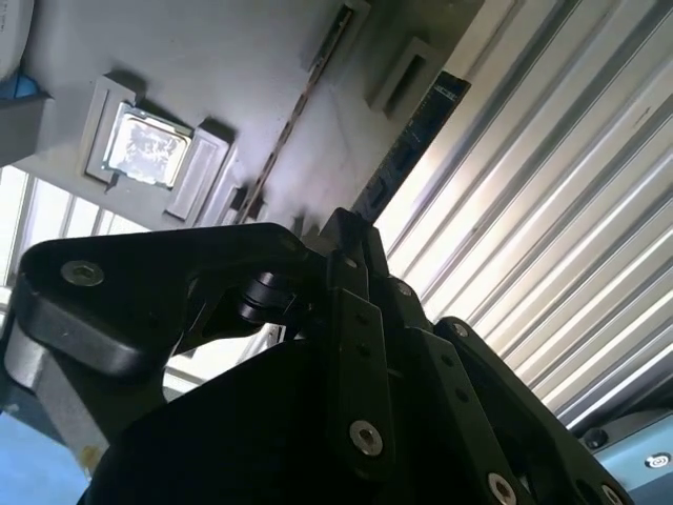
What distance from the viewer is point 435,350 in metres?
0.09

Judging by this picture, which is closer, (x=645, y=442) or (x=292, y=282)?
(x=292, y=282)

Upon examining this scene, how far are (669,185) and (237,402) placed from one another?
271 millimetres

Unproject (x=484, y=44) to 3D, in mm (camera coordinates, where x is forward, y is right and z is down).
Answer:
(198, 71, -99)

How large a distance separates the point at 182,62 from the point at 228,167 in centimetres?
5.4

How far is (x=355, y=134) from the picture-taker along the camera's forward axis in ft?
0.69

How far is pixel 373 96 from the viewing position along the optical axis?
0.20 metres

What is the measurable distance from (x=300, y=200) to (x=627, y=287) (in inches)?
8.63

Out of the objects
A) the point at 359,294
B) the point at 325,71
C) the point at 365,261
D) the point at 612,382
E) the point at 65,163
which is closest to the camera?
the point at 359,294

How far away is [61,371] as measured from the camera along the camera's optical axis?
0.213 ft

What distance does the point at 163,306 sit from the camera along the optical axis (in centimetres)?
7.6

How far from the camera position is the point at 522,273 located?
0.26 metres

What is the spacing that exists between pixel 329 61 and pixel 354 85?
0.66 inches

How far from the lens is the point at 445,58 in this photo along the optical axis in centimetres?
19.6

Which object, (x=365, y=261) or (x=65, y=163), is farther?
(x=65, y=163)

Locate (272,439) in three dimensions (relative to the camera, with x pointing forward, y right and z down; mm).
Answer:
(65, -10, 30)

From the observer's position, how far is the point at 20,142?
0.648 feet

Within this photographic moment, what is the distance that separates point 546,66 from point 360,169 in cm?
10.4

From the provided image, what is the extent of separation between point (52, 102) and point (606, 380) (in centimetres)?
39.9

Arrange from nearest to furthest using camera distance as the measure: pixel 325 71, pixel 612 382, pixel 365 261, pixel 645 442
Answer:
pixel 365 261 < pixel 325 71 < pixel 645 442 < pixel 612 382

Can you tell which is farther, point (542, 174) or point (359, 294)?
point (542, 174)

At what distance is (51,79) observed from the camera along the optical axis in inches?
7.77

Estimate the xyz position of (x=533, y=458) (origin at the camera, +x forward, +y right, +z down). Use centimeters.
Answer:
(8.4, 4.0, 4.2)
